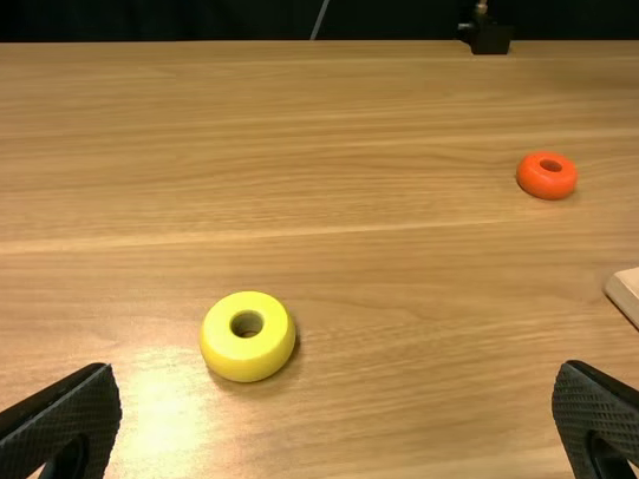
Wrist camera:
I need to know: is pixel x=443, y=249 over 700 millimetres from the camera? No.
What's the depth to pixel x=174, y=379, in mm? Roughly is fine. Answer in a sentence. I'd say 232 millimetres.
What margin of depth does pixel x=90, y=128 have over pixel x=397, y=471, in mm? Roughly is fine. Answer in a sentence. Pixel x=90, y=128 is 201 millimetres farther back.
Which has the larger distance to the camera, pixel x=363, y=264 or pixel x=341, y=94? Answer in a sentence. Pixel x=341, y=94 is deeper.
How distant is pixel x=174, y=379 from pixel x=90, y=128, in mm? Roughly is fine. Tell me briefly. roughly 271 millimetres
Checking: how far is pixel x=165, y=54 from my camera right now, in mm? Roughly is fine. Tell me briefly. About 525 millimetres from the camera.
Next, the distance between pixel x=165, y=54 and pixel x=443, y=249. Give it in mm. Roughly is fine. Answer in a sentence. They're about 403 millimetres apart.
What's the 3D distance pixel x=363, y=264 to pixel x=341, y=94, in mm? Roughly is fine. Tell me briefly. Straight line: 236 millimetres.
